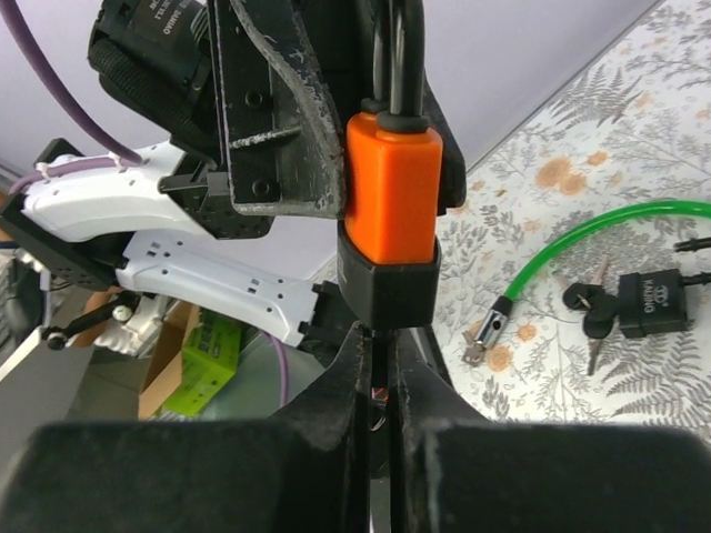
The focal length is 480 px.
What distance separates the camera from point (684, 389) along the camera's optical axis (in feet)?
1.148

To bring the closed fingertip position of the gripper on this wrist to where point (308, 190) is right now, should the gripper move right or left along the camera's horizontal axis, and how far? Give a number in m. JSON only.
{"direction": "left", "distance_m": 0.021}

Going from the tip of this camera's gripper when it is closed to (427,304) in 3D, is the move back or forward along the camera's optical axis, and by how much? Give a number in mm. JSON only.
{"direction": "back", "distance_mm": 38}

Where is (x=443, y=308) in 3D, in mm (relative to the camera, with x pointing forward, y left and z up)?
(596, -111, -52)

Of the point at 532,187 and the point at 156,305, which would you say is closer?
the point at 532,187

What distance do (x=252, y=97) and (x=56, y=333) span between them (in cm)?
62.8

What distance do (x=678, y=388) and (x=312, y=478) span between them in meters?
0.411

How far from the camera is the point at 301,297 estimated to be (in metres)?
0.517

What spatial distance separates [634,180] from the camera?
0.481 m

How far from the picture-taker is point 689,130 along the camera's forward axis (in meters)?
0.462

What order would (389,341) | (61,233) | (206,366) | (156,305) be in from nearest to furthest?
(389,341), (61,233), (206,366), (156,305)

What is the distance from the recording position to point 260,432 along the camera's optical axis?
3.4 cm

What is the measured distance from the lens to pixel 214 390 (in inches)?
36.35

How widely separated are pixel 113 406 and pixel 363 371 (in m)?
3.193

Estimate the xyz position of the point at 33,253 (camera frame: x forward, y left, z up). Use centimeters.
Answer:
(45.6, 29.5, 1.2)

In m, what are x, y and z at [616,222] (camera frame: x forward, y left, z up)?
(0.470, -0.264, 0.044)

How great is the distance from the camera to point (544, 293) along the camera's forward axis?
0.493m

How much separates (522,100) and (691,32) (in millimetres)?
244

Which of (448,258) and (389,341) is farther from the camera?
(448,258)

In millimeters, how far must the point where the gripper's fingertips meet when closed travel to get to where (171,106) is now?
172

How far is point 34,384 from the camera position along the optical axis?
85.42 inches

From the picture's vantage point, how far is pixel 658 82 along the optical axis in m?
0.523

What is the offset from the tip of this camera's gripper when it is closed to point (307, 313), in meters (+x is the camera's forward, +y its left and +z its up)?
(0.361, 0.058, -0.030)

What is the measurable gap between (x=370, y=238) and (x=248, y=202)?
71mm

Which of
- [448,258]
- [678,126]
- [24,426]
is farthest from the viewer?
[24,426]

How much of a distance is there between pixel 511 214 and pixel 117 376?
117.42 inches

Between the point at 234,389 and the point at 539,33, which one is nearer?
the point at 539,33
